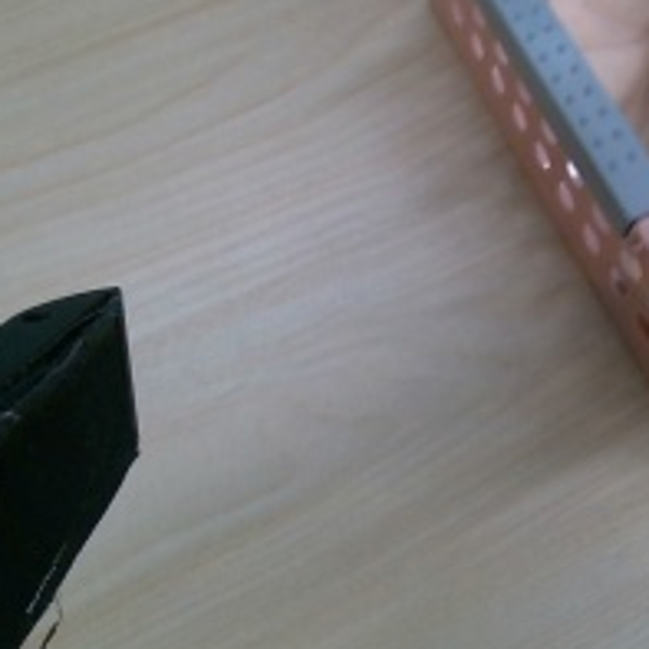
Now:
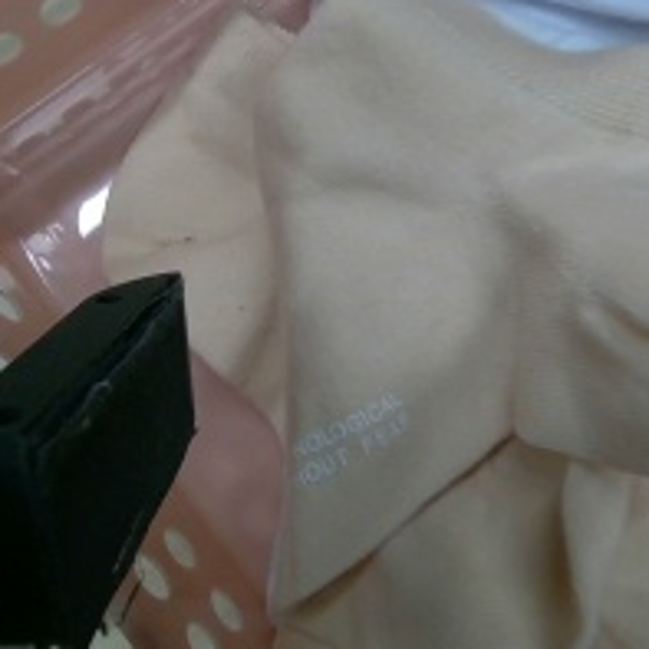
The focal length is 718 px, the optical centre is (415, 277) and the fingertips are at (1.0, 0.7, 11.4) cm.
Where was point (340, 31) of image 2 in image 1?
out of view
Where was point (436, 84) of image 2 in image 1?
out of view
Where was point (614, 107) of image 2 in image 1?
out of view
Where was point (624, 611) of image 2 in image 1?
out of view
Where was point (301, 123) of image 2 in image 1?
out of view
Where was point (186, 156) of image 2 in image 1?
[581, 13]
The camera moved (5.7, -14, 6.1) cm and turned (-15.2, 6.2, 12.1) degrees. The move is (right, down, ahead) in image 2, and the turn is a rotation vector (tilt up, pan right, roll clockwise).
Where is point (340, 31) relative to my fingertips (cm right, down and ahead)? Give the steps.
In image 1: out of view, so can't triangulate
Estimated depth ≈ 12.3 cm
Right of the camera = (x - centre x) × depth / focal length = (340 - 415) × 12.3 / 718 = -1.3 cm
Down from the camera = (y - centre y) × depth / focal length = (31 - 277) × 12.3 / 718 = -4.2 cm
From the fingertips = (right, down, depth) - fingertips = (-1.3, -4.2, 12.3) - (1.0, 0.7, 11.4) = (-2.3, -4.9, 0.9) cm
If I closed now, would that point be between the fingertips? no
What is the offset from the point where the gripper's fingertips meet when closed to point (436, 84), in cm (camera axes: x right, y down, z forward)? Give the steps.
In image 1: out of view, so can't triangulate
Estimated depth ≈ 12.2 cm
Right of the camera = (x - centre x) × depth / focal length = (436 - 415) × 12.2 / 718 = 0.4 cm
Down from the camera = (y - centre y) × depth / focal length = (84 - 277) × 12.2 / 718 = -3.3 cm
From the fingertips = (right, down, depth) - fingertips = (0.4, -3.3, 12.2) - (1.0, 0.7, 11.4) = (-0.6, -4.0, 0.8) cm
If I closed now, would that point be between the fingertips? no
